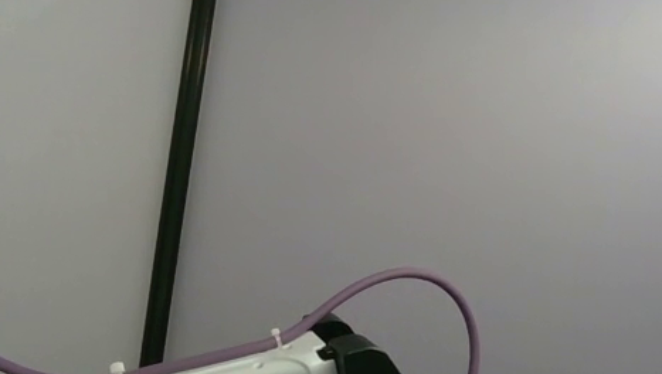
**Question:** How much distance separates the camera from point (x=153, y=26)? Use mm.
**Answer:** 1006 millimeters.

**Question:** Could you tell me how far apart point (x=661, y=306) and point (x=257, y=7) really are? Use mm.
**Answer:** 759 millimeters.

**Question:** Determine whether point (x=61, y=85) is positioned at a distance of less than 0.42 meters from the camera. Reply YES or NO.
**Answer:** NO.

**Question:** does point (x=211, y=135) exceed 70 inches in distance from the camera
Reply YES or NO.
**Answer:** NO.

